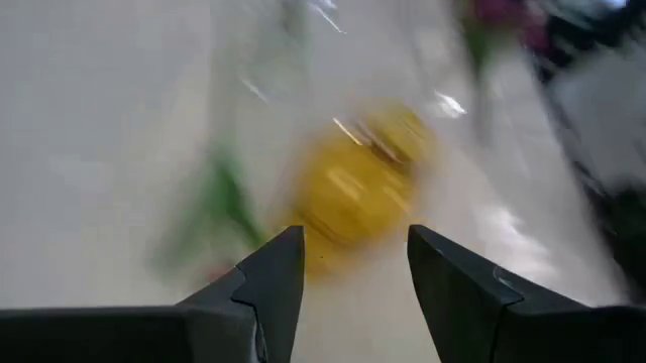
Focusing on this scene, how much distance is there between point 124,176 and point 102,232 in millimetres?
39

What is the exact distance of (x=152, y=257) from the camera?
0.195 metres

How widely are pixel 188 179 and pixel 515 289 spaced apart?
211 millimetres

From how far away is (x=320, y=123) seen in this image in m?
0.298

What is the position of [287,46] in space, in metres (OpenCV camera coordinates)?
(-0.039, -0.139, 0.329)

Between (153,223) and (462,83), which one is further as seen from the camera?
(462,83)

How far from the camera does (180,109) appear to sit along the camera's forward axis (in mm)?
250

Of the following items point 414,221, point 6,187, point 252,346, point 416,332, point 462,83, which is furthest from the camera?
point 462,83

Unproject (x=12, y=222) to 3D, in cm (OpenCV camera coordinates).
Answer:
(-17.3, 2.1, 17.8)

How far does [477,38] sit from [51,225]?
0.499 metres

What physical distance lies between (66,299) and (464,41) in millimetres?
507

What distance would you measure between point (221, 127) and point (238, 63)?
0.076m

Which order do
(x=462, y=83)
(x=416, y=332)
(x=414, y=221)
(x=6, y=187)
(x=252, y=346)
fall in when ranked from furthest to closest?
(x=462, y=83)
(x=414, y=221)
(x=416, y=332)
(x=6, y=187)
(x=252, y=346)

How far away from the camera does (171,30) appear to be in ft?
0.929

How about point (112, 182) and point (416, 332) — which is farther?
point (416, 332)

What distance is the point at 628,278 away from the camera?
1.053 feet

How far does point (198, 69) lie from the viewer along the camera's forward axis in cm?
27.5

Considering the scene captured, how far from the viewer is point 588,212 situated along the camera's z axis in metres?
0.357

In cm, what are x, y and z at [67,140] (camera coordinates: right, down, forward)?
(-16.7, -2.8, 20.9)

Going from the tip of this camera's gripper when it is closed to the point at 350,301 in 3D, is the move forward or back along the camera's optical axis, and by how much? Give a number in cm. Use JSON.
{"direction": "forward", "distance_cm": 11.9}

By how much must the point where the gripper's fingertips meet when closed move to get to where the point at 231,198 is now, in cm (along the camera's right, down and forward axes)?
(-7.6, -1.0, 11.7)

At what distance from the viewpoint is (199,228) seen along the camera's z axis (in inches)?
8.33

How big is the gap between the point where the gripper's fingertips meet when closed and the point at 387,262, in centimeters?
15.6

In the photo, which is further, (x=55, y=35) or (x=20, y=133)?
(x=55, y=35)

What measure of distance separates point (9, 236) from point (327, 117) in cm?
23.4

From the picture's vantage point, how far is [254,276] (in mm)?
70

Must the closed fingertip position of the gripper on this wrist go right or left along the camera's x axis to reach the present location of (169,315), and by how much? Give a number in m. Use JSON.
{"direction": "left", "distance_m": 0.027}
